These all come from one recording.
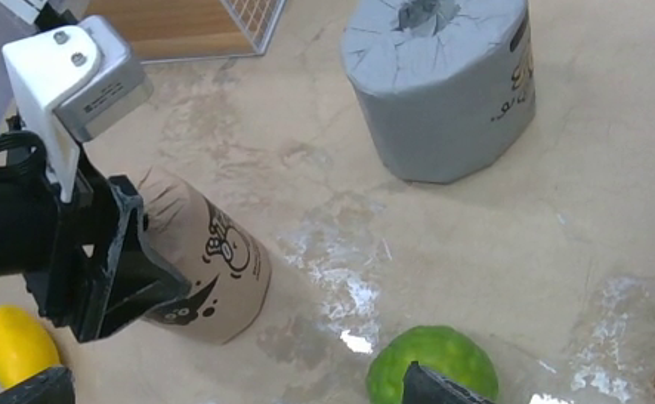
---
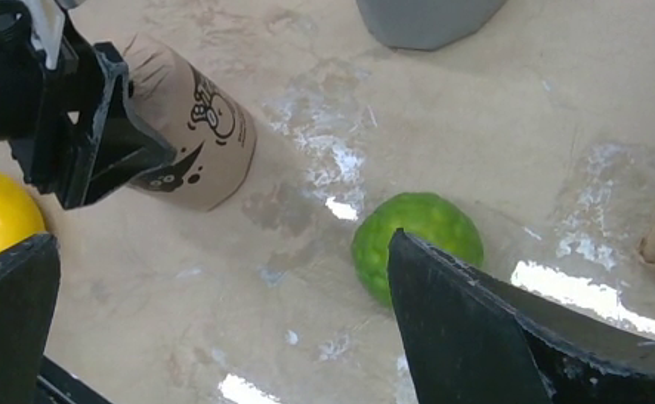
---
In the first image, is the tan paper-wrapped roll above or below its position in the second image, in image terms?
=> below
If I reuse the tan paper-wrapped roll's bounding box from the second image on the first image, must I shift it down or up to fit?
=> down
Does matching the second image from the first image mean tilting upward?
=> no
